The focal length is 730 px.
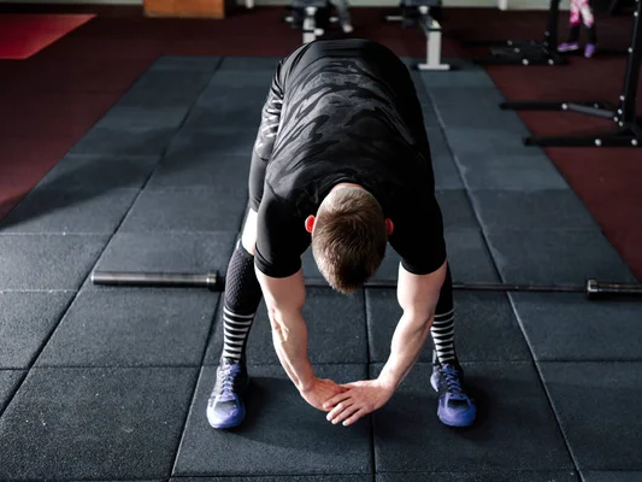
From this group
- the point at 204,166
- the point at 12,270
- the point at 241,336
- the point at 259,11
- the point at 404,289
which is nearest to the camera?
the point at 404,289

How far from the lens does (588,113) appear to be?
3.73m

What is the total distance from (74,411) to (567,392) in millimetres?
1183

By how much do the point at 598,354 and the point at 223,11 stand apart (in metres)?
4.96

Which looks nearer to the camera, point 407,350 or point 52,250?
point 407,350

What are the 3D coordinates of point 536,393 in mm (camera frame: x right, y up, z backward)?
(524, -371, -1759)

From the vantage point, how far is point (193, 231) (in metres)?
2.57

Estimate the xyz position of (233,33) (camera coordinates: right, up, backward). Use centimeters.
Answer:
(-67, 159, -557)

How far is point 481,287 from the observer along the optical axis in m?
2.11

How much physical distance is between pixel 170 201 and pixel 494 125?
67.4 inches

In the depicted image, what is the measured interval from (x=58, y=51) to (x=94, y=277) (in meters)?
3.32

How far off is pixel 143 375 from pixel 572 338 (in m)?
1.14

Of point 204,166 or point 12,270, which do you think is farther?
point 204,166

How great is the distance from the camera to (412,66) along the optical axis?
4.61 meters

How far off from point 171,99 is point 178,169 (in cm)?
106

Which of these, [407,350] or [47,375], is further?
[47,375]

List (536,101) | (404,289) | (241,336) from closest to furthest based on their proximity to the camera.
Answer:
(404,289), (241,336), (536,101)

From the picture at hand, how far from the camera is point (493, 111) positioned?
12.5 ft

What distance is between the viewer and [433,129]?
11.7 feet

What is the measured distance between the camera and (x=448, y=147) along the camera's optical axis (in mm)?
3330

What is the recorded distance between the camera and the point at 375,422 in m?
1.68

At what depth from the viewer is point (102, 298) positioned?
2.17 metres

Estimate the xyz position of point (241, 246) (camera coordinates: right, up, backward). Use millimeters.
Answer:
(-177, -12, -1621)
